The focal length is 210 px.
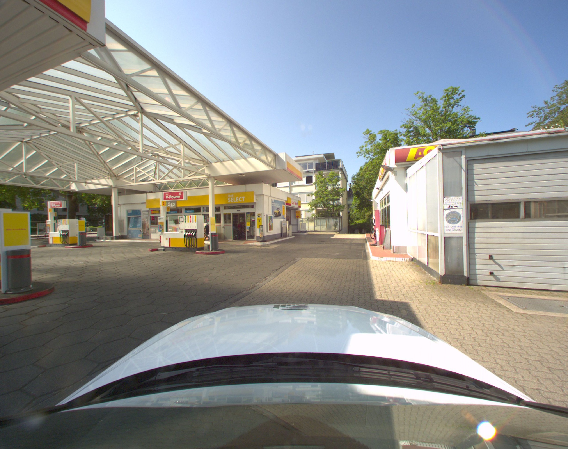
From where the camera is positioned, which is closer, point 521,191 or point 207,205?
point 521,191

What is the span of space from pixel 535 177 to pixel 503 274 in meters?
2.25

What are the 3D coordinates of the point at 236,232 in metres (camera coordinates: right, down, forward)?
(-4.11, 0.77, 17.10)

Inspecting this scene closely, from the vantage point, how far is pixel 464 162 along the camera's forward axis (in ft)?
17.0

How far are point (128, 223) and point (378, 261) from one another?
74.4 ft

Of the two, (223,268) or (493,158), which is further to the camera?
(223,268)

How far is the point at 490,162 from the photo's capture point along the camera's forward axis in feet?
16.5

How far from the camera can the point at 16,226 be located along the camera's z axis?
15.5 ft

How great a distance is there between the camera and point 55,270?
7037 mm

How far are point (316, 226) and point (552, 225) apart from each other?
92.8 ft

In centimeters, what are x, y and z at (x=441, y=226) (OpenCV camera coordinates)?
(383, 7, 531)

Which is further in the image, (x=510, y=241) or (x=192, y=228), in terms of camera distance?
(x=192, y=228)

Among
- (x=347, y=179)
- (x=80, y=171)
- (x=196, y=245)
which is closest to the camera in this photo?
(x=196, y=245)

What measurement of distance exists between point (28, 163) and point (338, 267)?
21.9 meters

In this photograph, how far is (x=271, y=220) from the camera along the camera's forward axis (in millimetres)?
16962

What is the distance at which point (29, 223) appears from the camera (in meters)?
4.92

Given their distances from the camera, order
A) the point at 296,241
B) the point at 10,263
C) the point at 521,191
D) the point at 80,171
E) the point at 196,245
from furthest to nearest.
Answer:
the point at 80,171
the point at 296,241
the point at 196,245
the point at 10,263
the point at 521,191

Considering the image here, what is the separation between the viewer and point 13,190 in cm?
2198

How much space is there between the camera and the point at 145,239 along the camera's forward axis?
62.2ft

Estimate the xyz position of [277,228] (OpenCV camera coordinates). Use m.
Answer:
(-0.89, 0.45, 18.73)

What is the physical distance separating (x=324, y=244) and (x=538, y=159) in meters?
10.3

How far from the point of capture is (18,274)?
458 centimetres

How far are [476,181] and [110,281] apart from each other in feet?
31.7
